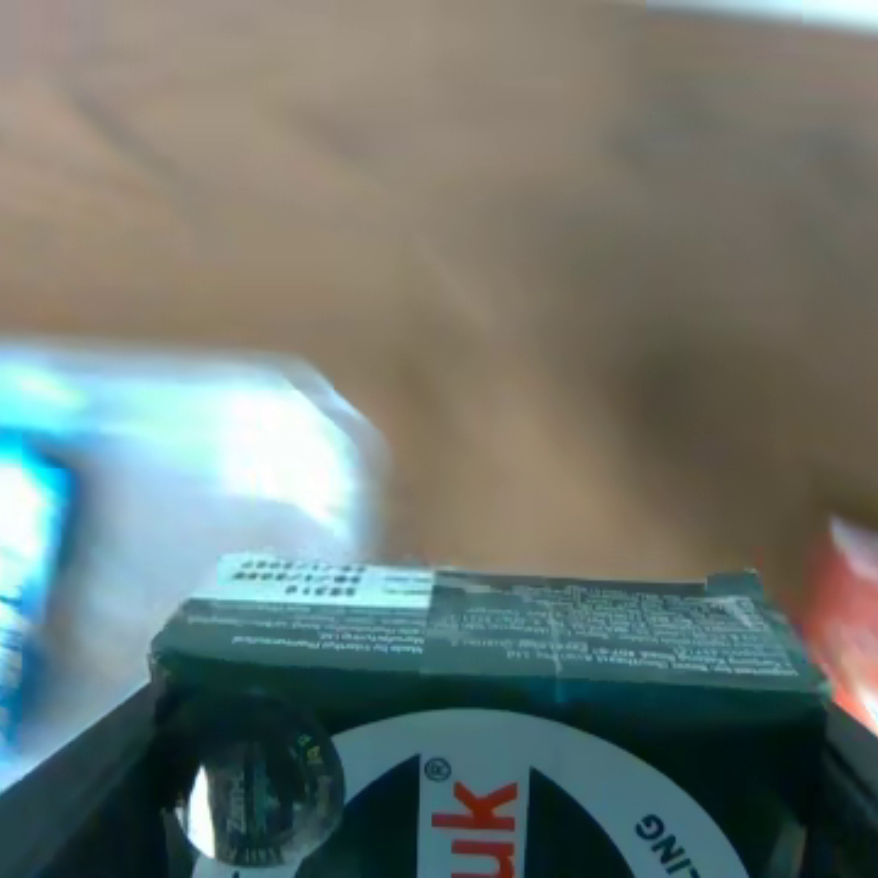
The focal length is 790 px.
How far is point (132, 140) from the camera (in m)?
0.352
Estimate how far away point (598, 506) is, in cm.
31.3
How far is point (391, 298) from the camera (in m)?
0.334
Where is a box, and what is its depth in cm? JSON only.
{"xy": [428, 720], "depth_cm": 7.0}
